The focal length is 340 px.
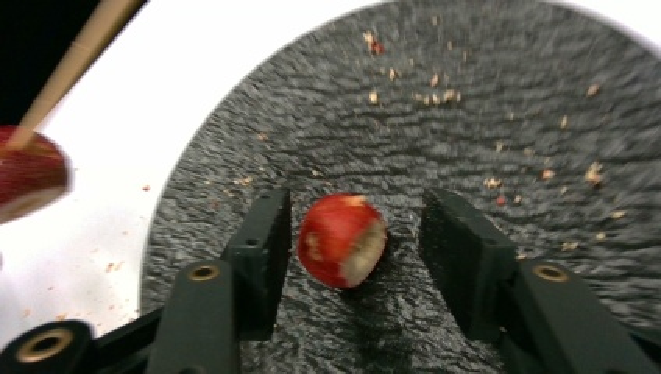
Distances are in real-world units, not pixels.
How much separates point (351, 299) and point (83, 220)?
0.753 ft

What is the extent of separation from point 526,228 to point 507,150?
2.9 cm

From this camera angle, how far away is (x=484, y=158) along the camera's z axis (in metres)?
0.12

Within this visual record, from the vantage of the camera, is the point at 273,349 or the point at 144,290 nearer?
the point at 273,349

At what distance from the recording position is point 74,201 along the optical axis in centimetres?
26.8

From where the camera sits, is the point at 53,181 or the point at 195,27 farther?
the point at 195,27

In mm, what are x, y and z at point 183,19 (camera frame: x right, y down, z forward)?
(-148, -169, 340)

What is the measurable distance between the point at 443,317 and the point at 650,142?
7.6 cm

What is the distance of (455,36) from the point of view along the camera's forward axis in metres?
0.15

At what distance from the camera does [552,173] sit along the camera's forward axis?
107 millimetres

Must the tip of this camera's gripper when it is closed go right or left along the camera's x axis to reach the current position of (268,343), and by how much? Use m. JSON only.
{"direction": "left", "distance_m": 0.031}

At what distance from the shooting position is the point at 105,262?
0.21m

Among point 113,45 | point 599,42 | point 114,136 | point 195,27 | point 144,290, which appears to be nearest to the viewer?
point 599,42

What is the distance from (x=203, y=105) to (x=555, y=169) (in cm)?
22.0

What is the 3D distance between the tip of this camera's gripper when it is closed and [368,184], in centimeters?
3.0

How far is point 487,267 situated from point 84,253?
0.844 feet

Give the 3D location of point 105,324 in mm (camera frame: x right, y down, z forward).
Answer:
(-125, 77, 187)

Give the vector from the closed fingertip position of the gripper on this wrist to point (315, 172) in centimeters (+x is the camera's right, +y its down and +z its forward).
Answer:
(-1.5, -1.3, 4.4)

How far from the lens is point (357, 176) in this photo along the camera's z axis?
145mm

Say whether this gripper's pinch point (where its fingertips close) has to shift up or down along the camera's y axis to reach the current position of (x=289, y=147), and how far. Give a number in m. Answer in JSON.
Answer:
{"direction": "up", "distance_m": 0.026}

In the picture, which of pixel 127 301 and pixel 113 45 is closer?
pixel 127 301

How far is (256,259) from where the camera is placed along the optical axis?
0.221ft

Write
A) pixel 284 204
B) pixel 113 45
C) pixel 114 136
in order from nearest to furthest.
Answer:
1. pixel 284 204
2. pixel 114 136
3. pixel 113 45

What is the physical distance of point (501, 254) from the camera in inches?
2.55

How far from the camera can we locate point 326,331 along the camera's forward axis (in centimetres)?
11.9

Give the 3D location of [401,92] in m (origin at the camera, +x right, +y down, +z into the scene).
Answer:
(0.032, -0.042, 0.152)

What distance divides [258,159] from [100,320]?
13.0cm
